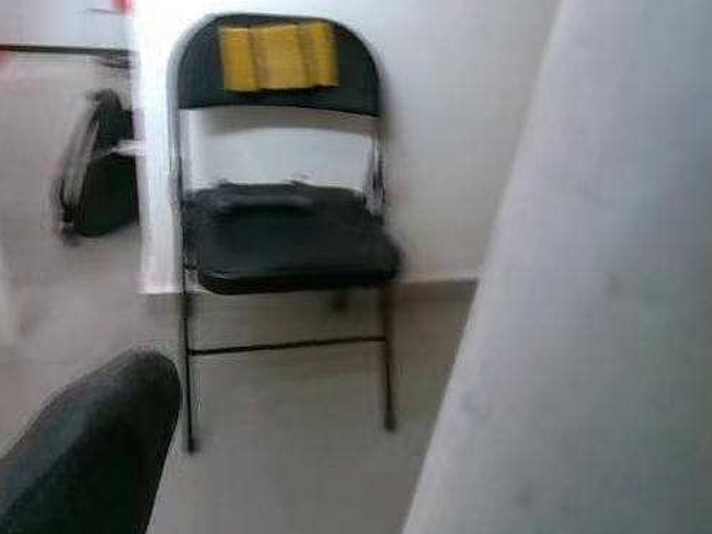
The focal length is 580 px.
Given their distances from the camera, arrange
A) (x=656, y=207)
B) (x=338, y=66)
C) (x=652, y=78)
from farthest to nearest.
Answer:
(x=338, y=66)
(x=652, y=78)
(x=656, y=207)

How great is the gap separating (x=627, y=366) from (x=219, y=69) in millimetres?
1086

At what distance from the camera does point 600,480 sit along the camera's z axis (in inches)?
2.68

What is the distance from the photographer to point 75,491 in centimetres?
6.7

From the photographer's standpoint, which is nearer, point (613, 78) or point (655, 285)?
point (655, 285)

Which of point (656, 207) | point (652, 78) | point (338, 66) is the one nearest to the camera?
point (656, 207)

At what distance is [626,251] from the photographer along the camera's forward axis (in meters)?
0.064

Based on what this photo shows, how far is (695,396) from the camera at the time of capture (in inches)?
2.52

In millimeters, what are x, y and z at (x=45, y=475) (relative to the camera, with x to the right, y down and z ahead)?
(-35, 24, 64)

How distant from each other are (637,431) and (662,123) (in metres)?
0.043

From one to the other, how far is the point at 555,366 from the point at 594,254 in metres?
0.014

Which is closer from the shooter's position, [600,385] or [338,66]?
[600,385]

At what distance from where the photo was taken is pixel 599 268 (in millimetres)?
65

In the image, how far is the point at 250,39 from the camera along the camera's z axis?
103.1 centimetres

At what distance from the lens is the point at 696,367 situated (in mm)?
64

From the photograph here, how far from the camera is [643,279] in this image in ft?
0.209

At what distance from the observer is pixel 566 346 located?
6.8 centimetres

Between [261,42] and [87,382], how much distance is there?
3.455 feet

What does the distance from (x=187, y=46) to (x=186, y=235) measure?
0.339m

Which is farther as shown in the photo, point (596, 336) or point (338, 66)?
point (338, 66)

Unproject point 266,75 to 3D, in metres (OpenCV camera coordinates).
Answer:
(-0.169, -0.360, 1.070)

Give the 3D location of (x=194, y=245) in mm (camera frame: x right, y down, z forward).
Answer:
(-285, -38, 1007)
